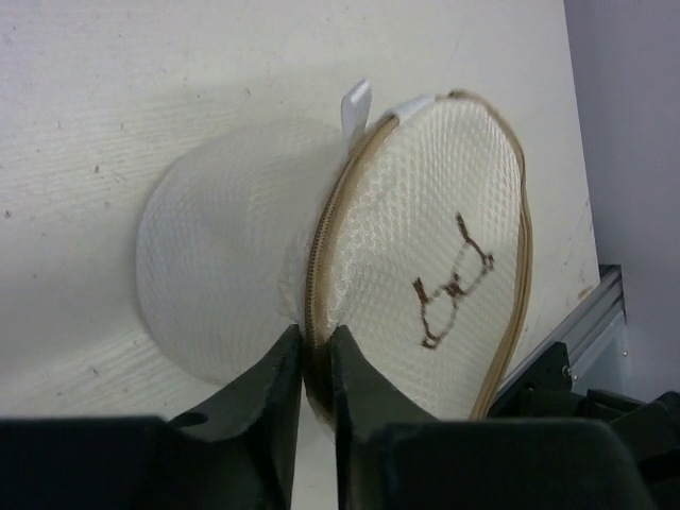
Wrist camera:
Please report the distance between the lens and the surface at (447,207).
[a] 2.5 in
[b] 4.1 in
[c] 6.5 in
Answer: c
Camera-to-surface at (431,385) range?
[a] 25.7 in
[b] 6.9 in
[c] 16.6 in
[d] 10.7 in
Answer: b
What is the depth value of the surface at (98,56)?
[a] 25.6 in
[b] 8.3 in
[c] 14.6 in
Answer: b
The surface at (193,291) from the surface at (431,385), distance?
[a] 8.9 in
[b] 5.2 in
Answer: b
